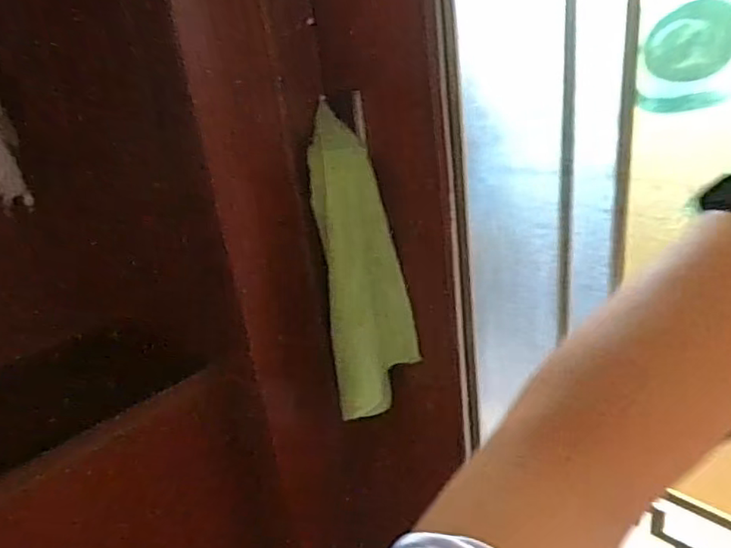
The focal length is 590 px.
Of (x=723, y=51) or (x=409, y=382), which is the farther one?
(x=409, y=382)

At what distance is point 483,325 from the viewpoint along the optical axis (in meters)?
0.553

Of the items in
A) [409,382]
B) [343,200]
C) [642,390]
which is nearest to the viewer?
[642,390]

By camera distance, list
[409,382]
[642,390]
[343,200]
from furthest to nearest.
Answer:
[409,382] > [343,200] > [642,390]

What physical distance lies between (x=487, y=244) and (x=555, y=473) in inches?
12.96

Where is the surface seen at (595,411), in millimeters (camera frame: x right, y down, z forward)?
(85, 51, 219)

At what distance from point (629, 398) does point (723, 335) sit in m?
0.045

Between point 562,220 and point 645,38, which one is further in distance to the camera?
point 562,220

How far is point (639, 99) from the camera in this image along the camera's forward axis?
0.388 metres

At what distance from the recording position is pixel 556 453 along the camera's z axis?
0.214 m

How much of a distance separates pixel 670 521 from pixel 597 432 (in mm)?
342

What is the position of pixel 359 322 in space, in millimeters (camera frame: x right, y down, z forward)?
(-6, 48, 586)

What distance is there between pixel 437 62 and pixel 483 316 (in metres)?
0.229

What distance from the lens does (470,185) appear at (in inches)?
20.34

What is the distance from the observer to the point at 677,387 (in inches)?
8.87

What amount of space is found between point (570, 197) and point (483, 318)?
0.496 feet

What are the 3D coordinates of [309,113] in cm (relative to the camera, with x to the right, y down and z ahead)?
(-5.5, -15.8, 58.4)

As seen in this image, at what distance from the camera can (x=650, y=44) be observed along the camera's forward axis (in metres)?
0.372

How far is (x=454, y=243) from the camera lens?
0.544 m

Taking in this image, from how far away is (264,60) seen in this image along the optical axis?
553 mm

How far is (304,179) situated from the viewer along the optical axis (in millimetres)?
587

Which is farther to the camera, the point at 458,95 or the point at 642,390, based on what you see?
the point at 458,95

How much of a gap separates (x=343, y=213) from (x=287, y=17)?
193 mm
